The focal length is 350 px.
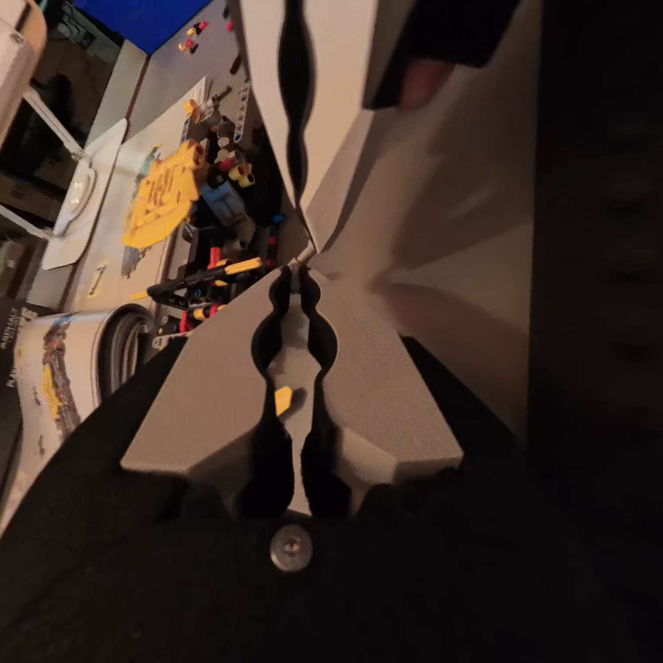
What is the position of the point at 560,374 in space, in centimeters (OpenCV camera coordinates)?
(6.7, 1.2, 11.5)

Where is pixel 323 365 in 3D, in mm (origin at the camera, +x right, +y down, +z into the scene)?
(-4, 10, 107)

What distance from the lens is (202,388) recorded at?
0.257 feet

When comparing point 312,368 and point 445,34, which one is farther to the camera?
point 312,368

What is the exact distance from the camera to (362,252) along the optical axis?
0.185 meters

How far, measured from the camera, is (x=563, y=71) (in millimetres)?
132

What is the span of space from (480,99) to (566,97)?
4.7 centimetres

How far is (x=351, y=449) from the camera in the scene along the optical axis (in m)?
0.072

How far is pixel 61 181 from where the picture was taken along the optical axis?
255.7cm

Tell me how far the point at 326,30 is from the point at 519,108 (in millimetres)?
108

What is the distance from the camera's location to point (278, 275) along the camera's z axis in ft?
0.391

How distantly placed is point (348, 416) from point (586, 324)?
8.2 cm

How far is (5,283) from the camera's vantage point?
294.4 cm

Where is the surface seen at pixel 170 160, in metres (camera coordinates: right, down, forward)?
(-0.097, -0.101, 0.193)

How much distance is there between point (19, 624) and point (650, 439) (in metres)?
0.131

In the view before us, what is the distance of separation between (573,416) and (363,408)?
0.070 metres

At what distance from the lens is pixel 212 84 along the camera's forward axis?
33.4cm

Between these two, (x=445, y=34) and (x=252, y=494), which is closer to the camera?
(x=445, y=34)

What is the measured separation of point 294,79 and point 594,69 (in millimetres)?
104

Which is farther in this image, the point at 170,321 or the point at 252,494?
the point at 170,321

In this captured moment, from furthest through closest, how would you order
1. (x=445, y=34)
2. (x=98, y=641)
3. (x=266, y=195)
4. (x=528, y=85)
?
(x=266, y=195), (x=528, y=85), (x=445, y=34), (x=98, y=641)

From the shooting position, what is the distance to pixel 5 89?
1.067ft

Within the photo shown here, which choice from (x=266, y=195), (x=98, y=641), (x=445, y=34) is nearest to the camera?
(x=98, y=641)
